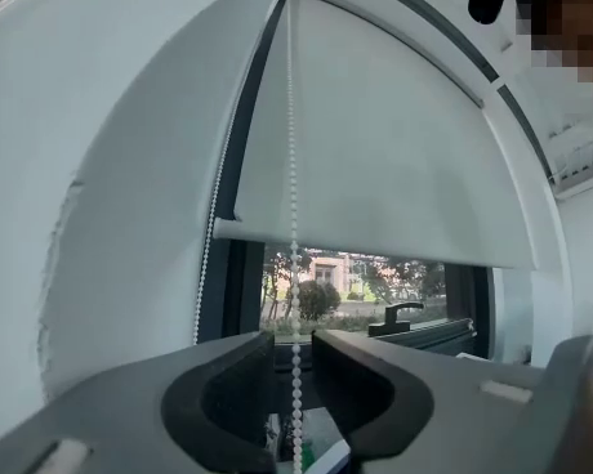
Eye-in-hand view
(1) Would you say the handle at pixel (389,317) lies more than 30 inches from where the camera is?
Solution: No.
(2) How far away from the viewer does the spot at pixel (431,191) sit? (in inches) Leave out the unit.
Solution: 13.6
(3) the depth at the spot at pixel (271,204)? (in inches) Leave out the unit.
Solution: 9.2
